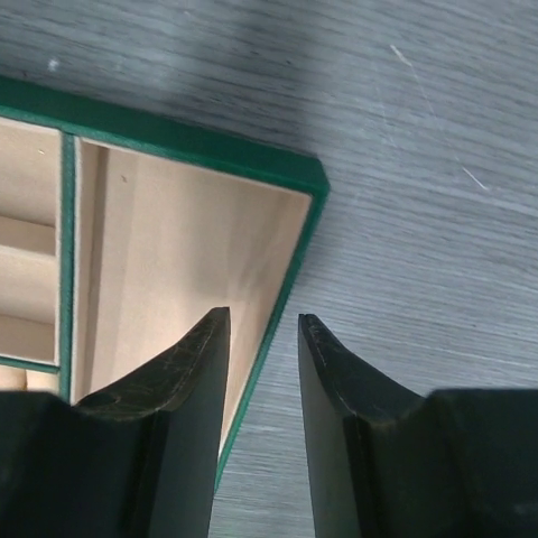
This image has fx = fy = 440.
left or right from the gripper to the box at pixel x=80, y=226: Left
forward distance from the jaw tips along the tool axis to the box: 0.7 centimetres
